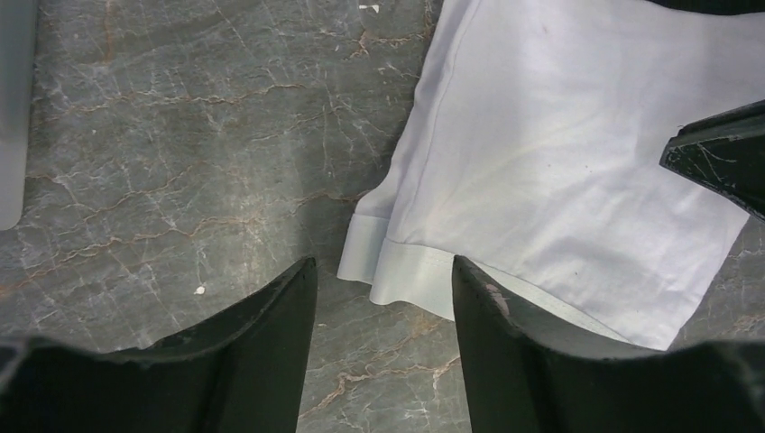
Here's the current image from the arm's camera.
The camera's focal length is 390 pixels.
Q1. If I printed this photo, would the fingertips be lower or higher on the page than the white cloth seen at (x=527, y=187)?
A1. lower

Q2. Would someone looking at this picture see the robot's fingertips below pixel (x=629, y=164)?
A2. yes

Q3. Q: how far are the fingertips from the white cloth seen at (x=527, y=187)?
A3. 90 mm

